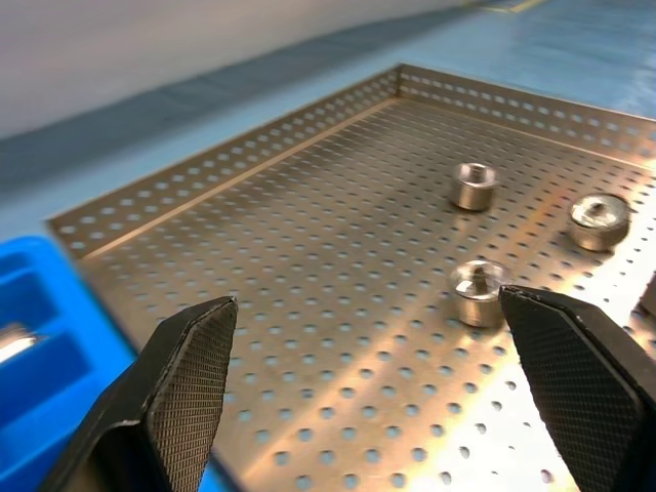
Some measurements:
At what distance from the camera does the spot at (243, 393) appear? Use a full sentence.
The range from the camera to the spot at (243, 393) is 8.5 in.
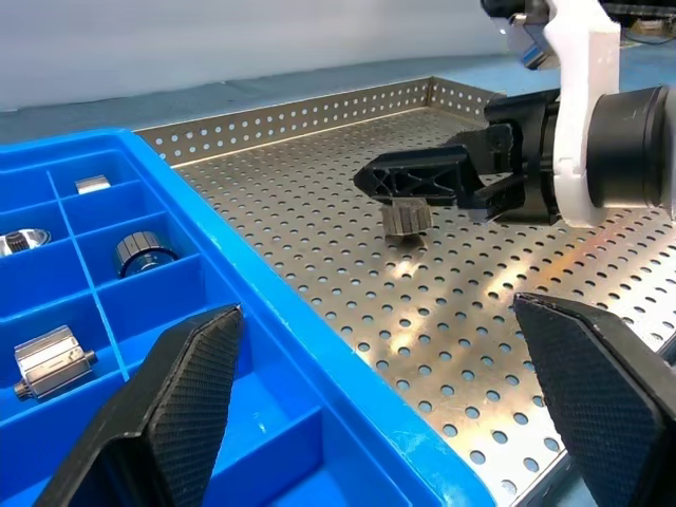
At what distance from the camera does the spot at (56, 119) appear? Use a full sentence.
The range from the camera to the spot at (56, 119) is 19.5 in.
